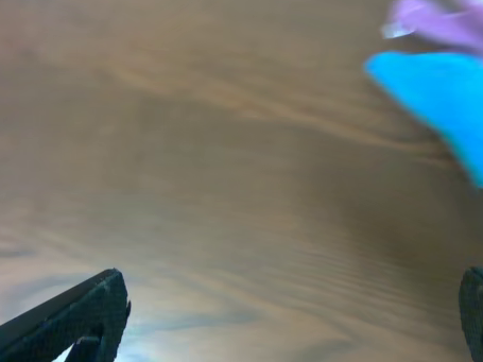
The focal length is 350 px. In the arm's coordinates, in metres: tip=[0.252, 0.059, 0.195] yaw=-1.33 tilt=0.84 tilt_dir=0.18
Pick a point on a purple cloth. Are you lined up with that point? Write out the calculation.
Purple cloth: pixel (480, 31)
Where the gripper would land if lowered vertically: (272, 311)
Offset right in the image: about 0.218 m
Offset up in the image: about 0.280 m
Image right, in the arm's axes = (cos(yaw), sin(yaw)) = (cos(-1.33), sin(-1.33)) = (0.238, -0.971)
Image up, in the arm's axes = (-sin(yaw), cos(yaw)) = (0.971, 0.238)
Move = offset right * image right + offset up * image up = 0.218 * (0.238, -0.971) + 0.280 * (0.971, 0.238) = (0.324, -0.145) m
Goal = tip + move = (0.252, 0.059) + (0.324, -0.145) = (0.576, -0.086) m
Length of the move = sqrt(0.324^2 + (-0.145)^2) = 0.355 m
Lined up (within 0.02 m)? 0.355 >= 0.02, so no
